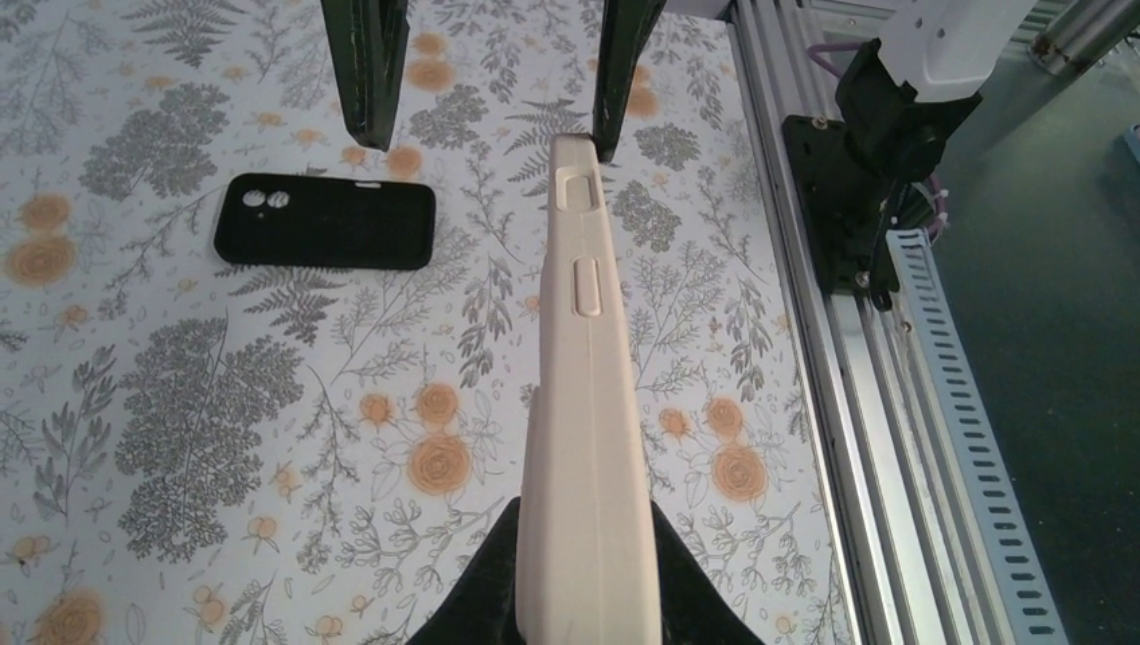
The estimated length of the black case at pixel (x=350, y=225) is 154mm.
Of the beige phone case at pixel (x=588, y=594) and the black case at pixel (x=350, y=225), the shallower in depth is the beige phone case.
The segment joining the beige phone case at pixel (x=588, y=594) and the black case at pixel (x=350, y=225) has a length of 426mm.
